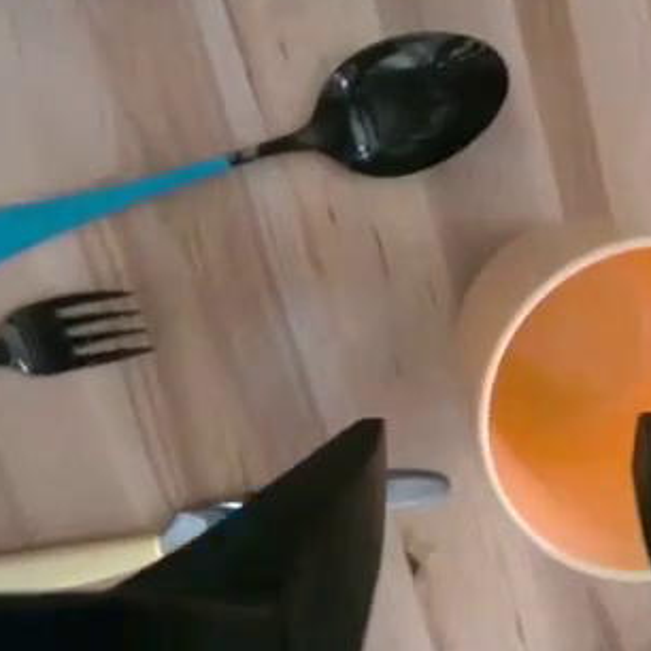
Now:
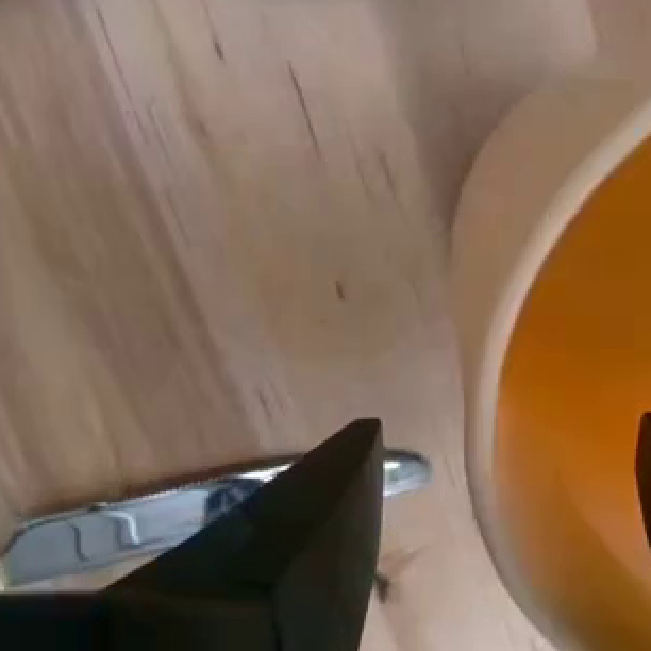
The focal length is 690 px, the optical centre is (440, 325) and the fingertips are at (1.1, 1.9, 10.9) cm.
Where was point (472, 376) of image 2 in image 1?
[473, 407]
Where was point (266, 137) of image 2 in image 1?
[356, 268]
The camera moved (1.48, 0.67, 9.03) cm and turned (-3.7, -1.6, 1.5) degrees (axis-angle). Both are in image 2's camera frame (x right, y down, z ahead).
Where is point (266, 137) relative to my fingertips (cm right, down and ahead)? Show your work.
Match in image 1: (356, 268)
Lens distortion: small
With the camera's turn undone = (356, 268) rotated by (3.7, 1.6, -1.5) degrees = (373, 225)
Shift in x = 373 - 266 = 107 px
Pixels from centre = 373 - 440 = -67 px
Depth = (focal length × move right - pixels from centre × move ahead) / shift = (690 × 1.48 - (-67) × 9.03) / 107 = (1021.2 - (-605.01)) / 107 = 1626.21 / 107 = 15.2 cm
Right of the camera = (x - centre x) × depth / focal length = (266 - 440) × 15.2 / 690 = -3.8 cm
Down from the camera = (y - centre y) × depth / focal length = (137 - 325) × 15.2 / 690 = -4.1 cm
From the fingertips = (right, down, depth) - fingertips = (-3.8, -4.1, 15.2) - (1.1, 1.9, 10.9) = (-4.9, -6.0, 4.3) cm
If I closed now, would that point be between the fingertips? no
